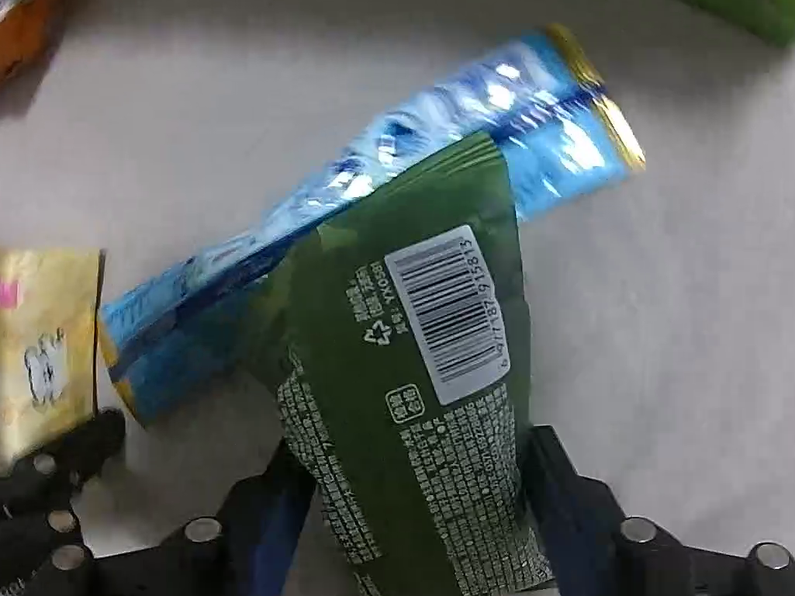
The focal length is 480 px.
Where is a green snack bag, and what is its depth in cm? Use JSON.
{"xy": [389, 331], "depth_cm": 8.1}
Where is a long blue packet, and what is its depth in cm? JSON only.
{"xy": [536, 93], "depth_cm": 10.9}
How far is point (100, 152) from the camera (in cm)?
13.1
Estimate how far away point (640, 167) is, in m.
0.11
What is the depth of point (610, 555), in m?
0.07
